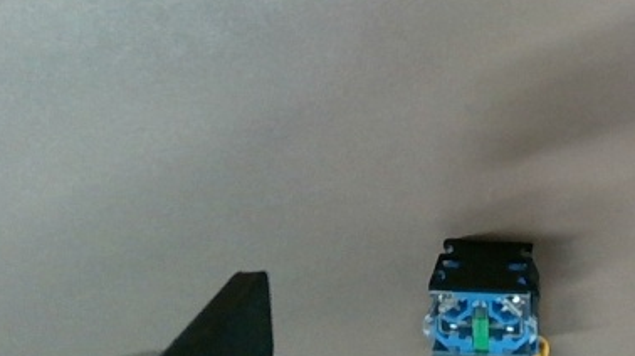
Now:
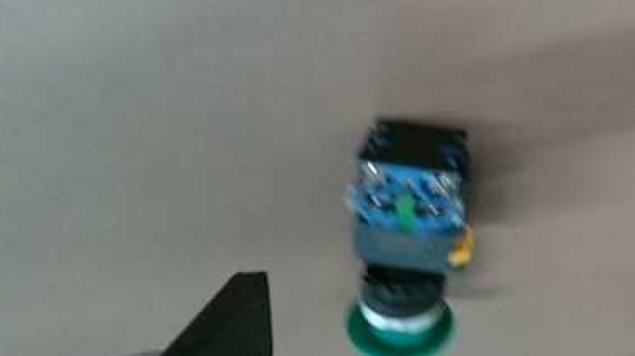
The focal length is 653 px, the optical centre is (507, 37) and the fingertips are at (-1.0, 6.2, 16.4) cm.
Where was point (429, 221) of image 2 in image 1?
[505, 341]
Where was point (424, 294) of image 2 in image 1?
out of view
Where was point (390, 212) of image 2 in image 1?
[467, 335]
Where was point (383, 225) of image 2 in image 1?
[461, 350]
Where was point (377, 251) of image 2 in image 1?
out of view
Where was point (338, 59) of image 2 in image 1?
[401, 186]
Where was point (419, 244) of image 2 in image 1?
out of view
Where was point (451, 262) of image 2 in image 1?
out of view
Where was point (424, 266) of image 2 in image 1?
out of view
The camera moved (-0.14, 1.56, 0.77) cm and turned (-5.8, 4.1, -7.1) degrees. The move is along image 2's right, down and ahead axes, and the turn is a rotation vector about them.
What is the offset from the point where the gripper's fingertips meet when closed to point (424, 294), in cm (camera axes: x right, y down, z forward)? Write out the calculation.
Match in image 1: out of view, so can't triangulate
Depth ≈ 21.9 cm
Right of the camera = (x - centre x) × depth / focal length = (424 - 507) × 21.9 / 653 = -2.8 cm
Down from the camera = (y - centre y) × depth / focal length = (294 - 37) × 21.9 / 653 = 8.6 cm
Offset = (right, down, depth) - fingertips = (-2.8, 8.6, 21.9) - (-1.0, 6.2, 16.4) = (-1.8, 2.4, 5.5) cm
Would the fingertips close on that exact spot? no
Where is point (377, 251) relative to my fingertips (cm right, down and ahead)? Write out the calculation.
Match in image 1: out of view, so can't triangulate
Depth ≈ 20.9 cm
Right of the camera = (x - centre x) × depth / focal length = (377 - 507) × 20.9 / 653 = -4.2 cm
Down from the camera = (y - centre y) × depth / focal length = (251 - 37) × 20.9 / 653 = 6.8 cm
Offset = (right, down, depth) - fingertips = (-4.2, 6.8, 20.9) - (-1.0, 6.2, 16.4) = (-3.2, 0.6, 4.5) cm
Would the fingertips close on that exact spot? no
